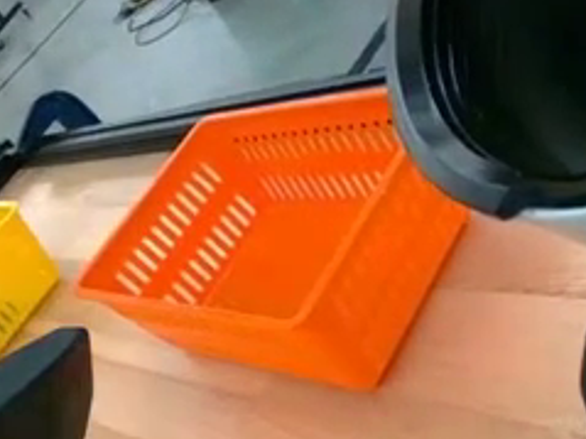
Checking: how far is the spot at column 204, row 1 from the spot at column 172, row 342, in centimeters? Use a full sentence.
The distance separating the spot at column 204, row 1 and the spot at column 172, row 342 is roughly 366.4cm.
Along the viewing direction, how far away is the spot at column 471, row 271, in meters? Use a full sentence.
The range from the camera to the spot at column 471, row 271 is 0.297m.
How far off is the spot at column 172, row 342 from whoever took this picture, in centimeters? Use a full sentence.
The z-distance from the camera to the spot at column 172, row 342 is 35.8cm.
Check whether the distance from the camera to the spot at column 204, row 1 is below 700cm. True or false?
True
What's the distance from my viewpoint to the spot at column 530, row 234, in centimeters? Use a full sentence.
Measured from the camera, the spot at column 530, row 234 is 29.2cm away.
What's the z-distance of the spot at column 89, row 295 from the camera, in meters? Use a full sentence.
The depth of the spot at column 89, row 295 is 0.339m.
